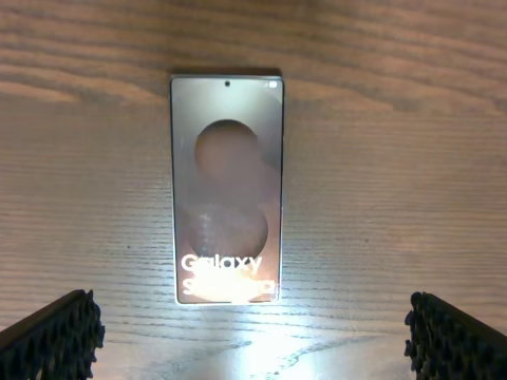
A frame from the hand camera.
**Question:** Am I, at my fingertips, closer than 0.09 m to the phone at (226, 105)?
**Answer:** no

